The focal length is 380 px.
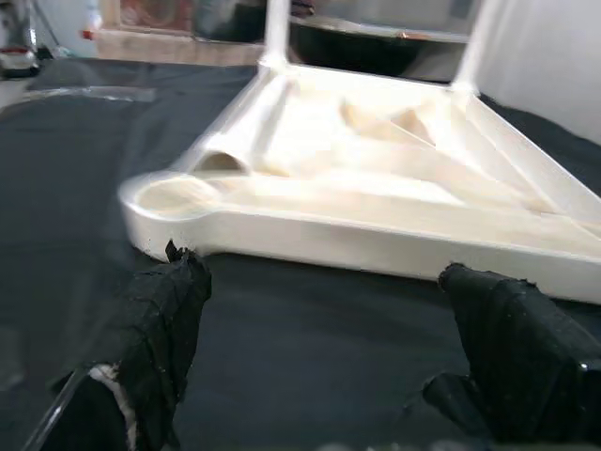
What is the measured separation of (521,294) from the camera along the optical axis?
77 mm

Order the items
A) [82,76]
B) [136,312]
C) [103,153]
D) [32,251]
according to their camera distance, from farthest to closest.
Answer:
[82,76]
[103,153]
[32,251]
[136,312]

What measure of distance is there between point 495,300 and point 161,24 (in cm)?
109.2

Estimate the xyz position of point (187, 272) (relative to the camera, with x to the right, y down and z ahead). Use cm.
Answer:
(-2.8, 1.1, 8.9)

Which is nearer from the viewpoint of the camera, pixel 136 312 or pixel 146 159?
pixel 136 312

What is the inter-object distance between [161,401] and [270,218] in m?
0.15

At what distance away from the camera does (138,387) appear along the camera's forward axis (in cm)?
6.3

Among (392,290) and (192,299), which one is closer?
(192,299)

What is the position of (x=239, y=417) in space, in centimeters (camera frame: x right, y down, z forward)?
(-2.8, 8.2, 16.4)

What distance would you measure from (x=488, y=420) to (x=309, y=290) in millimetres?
156

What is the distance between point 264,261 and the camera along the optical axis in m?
0.25

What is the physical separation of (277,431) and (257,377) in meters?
0.03

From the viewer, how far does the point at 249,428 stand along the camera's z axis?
160mm

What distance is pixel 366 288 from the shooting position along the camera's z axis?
23.9 cm

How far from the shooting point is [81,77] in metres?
0.54

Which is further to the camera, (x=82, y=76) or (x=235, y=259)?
(x=82, y=76)

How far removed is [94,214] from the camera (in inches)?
10.83

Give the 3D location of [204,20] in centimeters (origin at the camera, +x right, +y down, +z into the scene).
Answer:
(-25.5, -51.8, 94.8)

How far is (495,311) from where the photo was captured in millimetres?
81

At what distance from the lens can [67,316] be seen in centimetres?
20.0

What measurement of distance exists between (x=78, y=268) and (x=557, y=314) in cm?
24.3

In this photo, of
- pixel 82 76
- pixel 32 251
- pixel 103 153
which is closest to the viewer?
pixel 32 251

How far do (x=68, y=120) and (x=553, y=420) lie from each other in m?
0.48
